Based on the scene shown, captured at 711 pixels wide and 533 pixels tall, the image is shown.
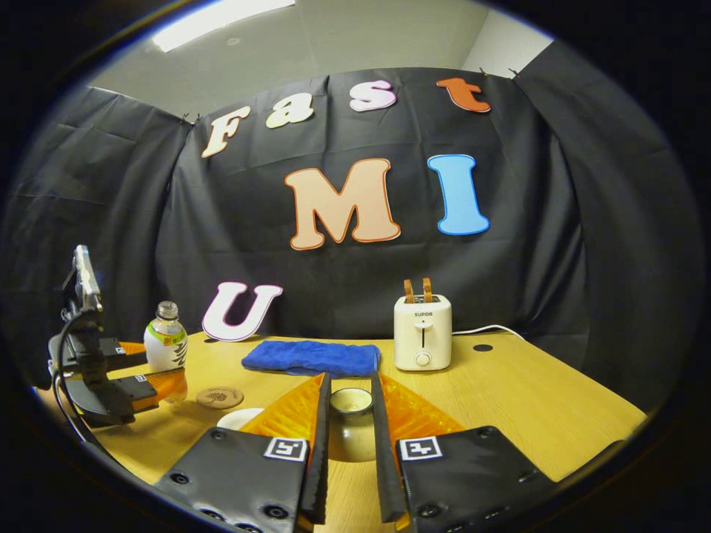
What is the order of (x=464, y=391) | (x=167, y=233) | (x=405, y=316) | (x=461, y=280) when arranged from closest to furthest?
(x=464, y=391) < (x=405, y=316) < (x=461, y=280) < (x=167, y=233)

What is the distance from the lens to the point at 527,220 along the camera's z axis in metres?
0.584

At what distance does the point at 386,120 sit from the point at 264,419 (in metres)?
1.018

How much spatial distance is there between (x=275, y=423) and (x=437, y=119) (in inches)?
40.00

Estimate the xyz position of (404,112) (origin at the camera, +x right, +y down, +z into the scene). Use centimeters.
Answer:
(19.8, -70.5, 74.5)

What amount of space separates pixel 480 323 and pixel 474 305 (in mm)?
72

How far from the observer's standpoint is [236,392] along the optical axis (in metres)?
0.364

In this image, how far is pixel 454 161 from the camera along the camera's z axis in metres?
0.679

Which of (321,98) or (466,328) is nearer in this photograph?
(466,328)

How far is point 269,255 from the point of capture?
857 millimetres

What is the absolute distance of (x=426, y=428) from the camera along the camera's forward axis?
74mm

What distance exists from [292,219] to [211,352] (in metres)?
0.592

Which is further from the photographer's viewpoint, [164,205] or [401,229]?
[164,205]

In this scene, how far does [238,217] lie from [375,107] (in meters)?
0.790

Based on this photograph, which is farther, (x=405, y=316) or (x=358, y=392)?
(x=405, y=316)

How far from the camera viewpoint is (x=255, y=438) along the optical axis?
59mm

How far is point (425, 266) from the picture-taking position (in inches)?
28.44

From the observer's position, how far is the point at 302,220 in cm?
81.6

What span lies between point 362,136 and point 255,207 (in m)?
0.529

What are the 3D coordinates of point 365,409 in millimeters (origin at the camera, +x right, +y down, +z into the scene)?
(6, 89, 108)

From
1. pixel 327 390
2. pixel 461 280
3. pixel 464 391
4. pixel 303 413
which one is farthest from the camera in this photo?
pixel 461 280

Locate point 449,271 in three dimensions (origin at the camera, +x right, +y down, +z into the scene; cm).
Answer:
(29.0, 1.6, 69.1)

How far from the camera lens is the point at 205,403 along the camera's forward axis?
299 mm
